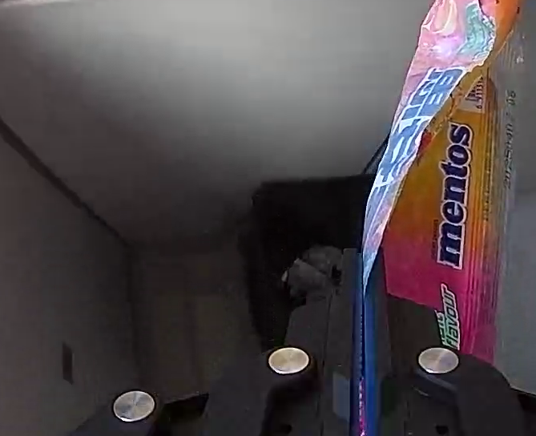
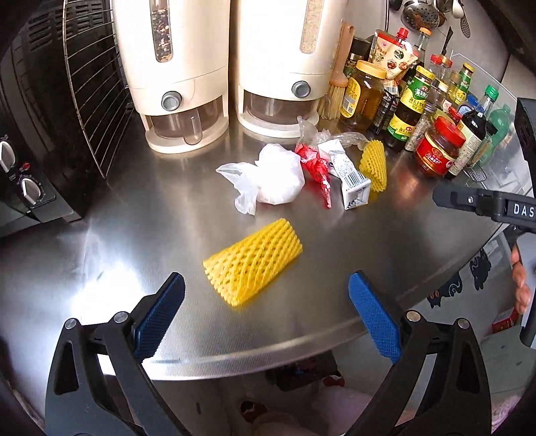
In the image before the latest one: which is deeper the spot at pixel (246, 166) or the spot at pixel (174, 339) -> the spot at pixel (174, 339)
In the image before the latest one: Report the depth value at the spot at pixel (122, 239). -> 0.805 meters
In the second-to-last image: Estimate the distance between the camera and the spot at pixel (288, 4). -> 0.270 meters
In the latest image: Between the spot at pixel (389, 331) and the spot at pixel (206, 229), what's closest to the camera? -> the spot at pixel (389, 331)
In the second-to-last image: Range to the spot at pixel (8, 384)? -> 0.346 meters
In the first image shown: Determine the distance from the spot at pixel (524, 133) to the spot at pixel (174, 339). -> 0.659 meters
